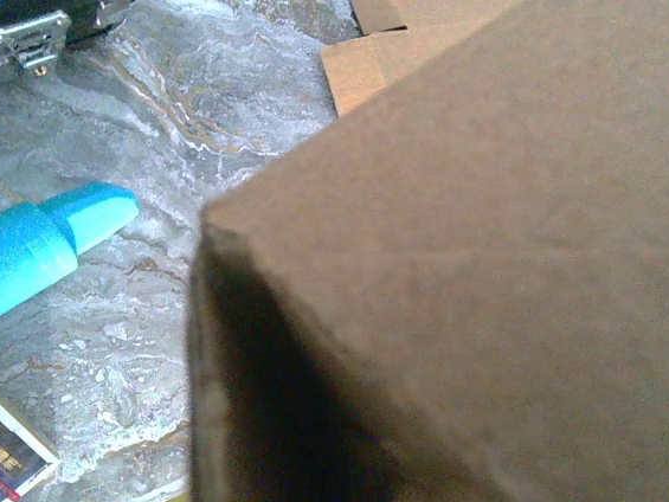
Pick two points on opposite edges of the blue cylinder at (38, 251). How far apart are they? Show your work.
Real size ≈ 3.1 cm
Endpoints: (12, 207), (56, 280)
Size in pixels = √((56 - 12)² + (280 - 207)²) = 85 px
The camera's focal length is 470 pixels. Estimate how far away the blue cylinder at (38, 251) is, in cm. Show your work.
Distance from the camera = focal length · real size / size in pixels = 470 · 3.1 / 85 = 17.1 cm
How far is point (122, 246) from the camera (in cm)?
21.8
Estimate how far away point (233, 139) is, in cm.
25.5
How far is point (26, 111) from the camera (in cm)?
19.6
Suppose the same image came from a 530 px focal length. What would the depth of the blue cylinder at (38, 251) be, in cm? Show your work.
Distance from the camera = focal length · real size / size in pixels = 530 · 3.1 / 85 = 19.3 cm
